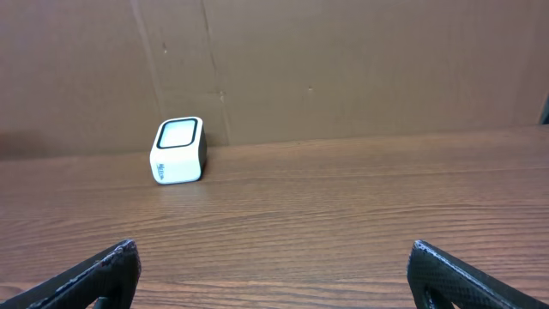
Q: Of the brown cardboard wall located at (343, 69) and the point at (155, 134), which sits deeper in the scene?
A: the point at (155, 134)
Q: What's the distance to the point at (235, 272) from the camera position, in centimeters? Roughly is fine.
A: Depth: 32 centimeters.
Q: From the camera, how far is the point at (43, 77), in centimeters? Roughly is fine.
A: The depth is 63 centimeters.
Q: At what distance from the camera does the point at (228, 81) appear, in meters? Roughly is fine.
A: I'd say 0.59 meters.
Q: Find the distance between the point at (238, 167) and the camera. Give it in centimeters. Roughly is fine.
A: It's 55 centimeters away.
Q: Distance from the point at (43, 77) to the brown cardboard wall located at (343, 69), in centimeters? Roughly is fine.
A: Just about 67 centimeters.
